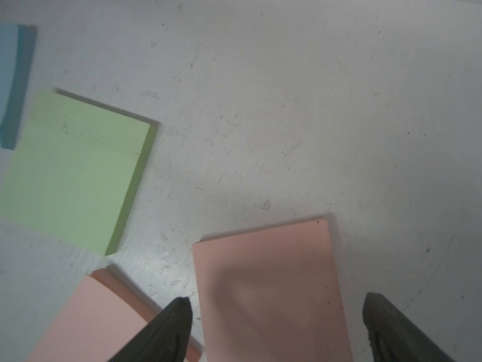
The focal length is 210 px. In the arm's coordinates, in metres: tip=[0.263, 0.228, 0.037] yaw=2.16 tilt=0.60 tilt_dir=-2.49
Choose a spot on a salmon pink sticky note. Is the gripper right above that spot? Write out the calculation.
Salmon pink sticky note: at (267, 263)
Going straight down, the gripper lands at: (267, 286)
Gap right in the picture ≈ 0.001 m
Gap up in the picture ≈ 0.012 m
Picture right, in the arm's axes = (cos(yaw), sin(yaw)) = (cos(2.16), sin(2.16)) = (-0.556, 0.831)
Picture up, in the arm's axes = (-sin(yaw), cos(yaw)) = (-0.831, -0.556)
Move = gap right × picture right + gap up × picture up = 0.001 × (-0.556, 0.831) + 0.012 × (-0.831, -0.556) = (-0.011, -0.006) m
New position = tip + move = (0.263, 0.228) + (-0.011, -0.006) = (0.252, 0.222) m
Distance to move = √((-0.011)² + (-0.006)²) = 0.013 m
Lined up (within 0.02 m)? 0.013 < 0.02, so yes
